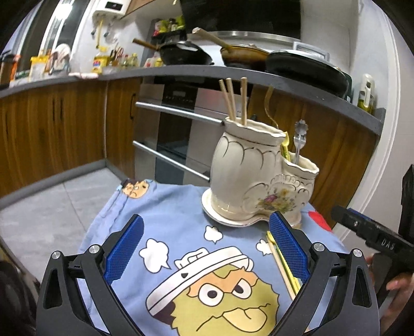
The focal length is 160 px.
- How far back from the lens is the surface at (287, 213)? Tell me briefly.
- 0.220 meters or so.
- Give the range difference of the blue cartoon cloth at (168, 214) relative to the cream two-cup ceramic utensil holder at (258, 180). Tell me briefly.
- 0.045 meters farther.
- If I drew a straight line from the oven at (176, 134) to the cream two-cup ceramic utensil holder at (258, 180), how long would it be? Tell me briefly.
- It's about 0.543 meters.
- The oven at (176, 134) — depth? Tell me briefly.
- Maybe 0.663 meters.
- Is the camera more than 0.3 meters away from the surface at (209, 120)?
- Yes
